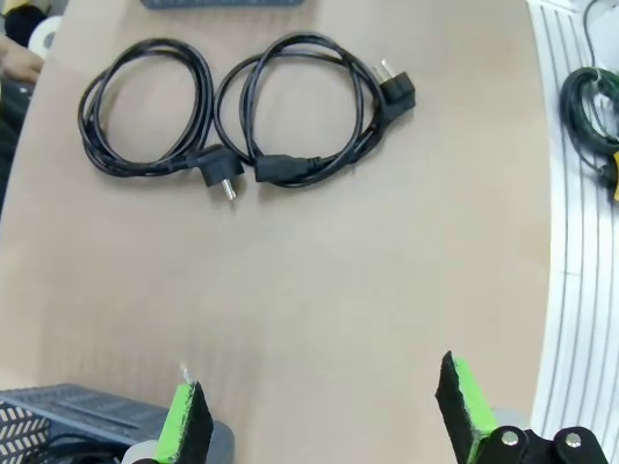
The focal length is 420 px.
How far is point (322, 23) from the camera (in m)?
0.39
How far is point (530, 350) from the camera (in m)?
0.34
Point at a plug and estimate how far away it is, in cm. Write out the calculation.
Position in the image: (218, 165)
Endpoints: (206, 185), (228, 150)
Span in the image = √((228 - 206)² + (185 - 150)²) = 41 px
Real span ≈ 3.7 cm
Distance = focal length · real span / span in the image = 420 · 3.7 / 41 = 37.9 cm
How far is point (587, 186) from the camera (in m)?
0.46
